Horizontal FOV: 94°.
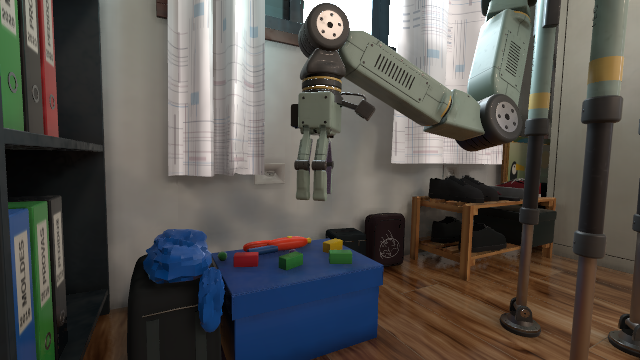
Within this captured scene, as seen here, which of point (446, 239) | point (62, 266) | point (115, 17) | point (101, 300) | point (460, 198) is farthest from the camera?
point (446, 239)

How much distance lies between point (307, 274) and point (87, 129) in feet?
2.390

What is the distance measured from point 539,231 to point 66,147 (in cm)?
166.8

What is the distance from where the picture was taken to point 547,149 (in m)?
1.872

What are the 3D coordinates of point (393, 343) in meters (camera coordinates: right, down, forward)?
(0.190, 0.422, 0.768)

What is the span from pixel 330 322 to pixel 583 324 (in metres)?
0.494

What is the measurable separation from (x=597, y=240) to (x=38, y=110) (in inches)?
38.65

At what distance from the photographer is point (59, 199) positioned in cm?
58.9

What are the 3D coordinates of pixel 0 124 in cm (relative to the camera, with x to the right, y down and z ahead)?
(-32.6, -5.7, 30.3)

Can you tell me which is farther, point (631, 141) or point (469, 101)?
point (631, 141)

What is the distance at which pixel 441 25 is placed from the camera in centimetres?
127.1

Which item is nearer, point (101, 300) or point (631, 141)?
point (101, 300)

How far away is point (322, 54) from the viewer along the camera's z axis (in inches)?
17.55

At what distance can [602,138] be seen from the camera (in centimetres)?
51.6

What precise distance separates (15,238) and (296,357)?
1.835ft

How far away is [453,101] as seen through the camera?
515 millimetres

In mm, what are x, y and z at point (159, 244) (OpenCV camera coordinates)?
(-320, 128, 593)

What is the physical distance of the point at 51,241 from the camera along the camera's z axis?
1.793 ft

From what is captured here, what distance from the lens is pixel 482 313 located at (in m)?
0.927

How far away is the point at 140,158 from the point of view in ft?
3.016

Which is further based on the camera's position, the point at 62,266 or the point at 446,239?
the point at 446,239

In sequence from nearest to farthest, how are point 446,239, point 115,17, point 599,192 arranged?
point 599,192 < point 115,17 < point 446,239

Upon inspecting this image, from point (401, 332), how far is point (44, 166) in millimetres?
1060
